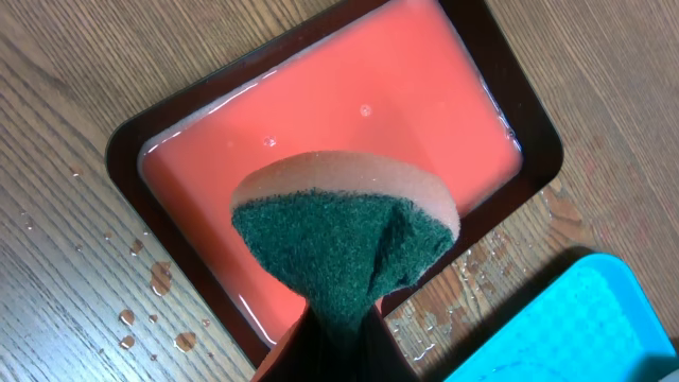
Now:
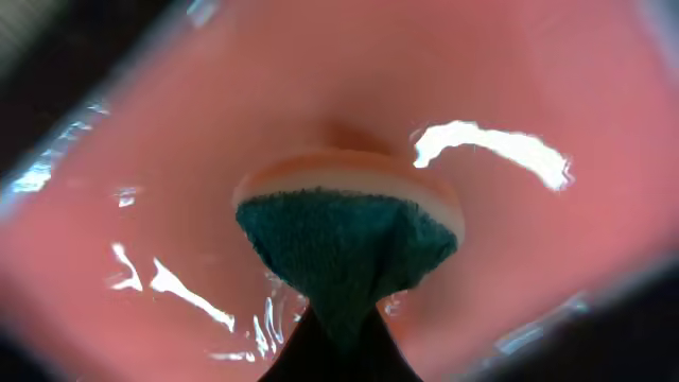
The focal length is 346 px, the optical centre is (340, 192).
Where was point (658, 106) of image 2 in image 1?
[487, 123]
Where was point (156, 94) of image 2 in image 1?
[282, 82]
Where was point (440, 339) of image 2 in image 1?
hidden
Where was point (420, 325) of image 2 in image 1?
hidden
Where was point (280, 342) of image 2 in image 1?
hidden
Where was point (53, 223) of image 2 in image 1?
[206, 139]
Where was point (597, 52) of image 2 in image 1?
[465, 98]
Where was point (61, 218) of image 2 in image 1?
[211, 136]
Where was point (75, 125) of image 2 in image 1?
[239, 88]
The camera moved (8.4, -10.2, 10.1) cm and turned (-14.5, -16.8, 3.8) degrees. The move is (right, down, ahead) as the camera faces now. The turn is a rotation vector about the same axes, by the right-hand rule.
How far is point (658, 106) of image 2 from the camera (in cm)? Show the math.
In image 1: (487, 123)
Lens distortion: small
With the camera's turn undone = (487, 123) rotated by (14.5, 16.8, -3.8) degrees = (644, -20)
Disparity in y = -20 − 106 = -126 px
Pixels from centre = -20 − 192 = -212 px
Depth = (focal length × move down − pixels from centre × move ahead) / disparity = (346 × (-10.2) − (-212) × 10.1) / (-126) = (-3529.2 − (-2141.2)) / (-126) = -1388 / (-126) = 11.0 cm
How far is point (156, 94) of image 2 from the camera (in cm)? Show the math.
In image 1: (282, 82)
Lens distortion: small
With the camera's turn undone = (282, 82) rotated by (14.5, 16.8, -3.8) degrees = (373, -23)
Disparity in x = 373 − 156 = 217 px
Pixels from centre = 373 − 340 = 33 px
Depth = (focal length × move right − pixels from centre × move ahead) / disparity = (346 × 8.4 − 33 × 10.1) / 217 = (2906.4 − 333.3) / 217 = 2573.1 / 217 = 11.9 cm
